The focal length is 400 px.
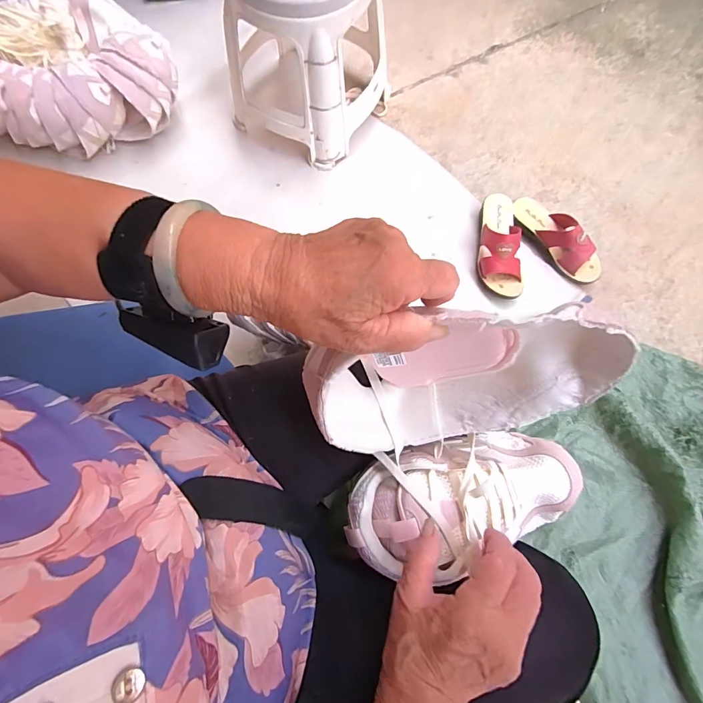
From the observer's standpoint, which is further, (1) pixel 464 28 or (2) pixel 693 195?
(1) pixel 464 28

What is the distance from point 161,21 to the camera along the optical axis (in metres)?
1.02

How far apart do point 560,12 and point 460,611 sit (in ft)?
4.63

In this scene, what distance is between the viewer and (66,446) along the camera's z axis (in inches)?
7.46

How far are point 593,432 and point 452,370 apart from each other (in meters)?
0.58

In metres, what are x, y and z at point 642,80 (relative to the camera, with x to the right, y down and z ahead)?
(0.717, -0.668, 0.993)

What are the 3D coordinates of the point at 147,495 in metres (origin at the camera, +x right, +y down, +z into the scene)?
(-0.106, 0.075, 0.210)

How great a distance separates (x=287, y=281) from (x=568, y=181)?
942 millimetres

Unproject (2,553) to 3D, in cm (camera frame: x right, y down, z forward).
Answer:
(-12.7, 7.3, 14.6)

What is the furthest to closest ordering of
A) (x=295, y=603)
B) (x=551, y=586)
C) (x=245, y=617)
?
(x=551, y=586)
(x=295, y=603)
(x=245, y=617)

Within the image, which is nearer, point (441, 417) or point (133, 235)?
point (133, 235)

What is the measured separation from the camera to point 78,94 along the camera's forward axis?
31.33 inches

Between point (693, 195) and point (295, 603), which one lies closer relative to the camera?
point (295, 603)

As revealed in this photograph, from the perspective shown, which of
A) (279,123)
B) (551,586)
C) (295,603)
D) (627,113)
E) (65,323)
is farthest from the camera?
(627,113)

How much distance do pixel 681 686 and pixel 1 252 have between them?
1020 mm

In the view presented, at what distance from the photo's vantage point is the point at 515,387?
307 millimetres

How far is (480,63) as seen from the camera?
100.3 cm

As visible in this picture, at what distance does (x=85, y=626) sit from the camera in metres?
0.17

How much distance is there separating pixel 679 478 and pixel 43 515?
0.86 metres

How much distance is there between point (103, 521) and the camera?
0.608 feet

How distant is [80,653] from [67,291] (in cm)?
19.6

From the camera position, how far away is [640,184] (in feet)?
3.00

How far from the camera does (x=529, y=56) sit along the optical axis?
1.01 metres
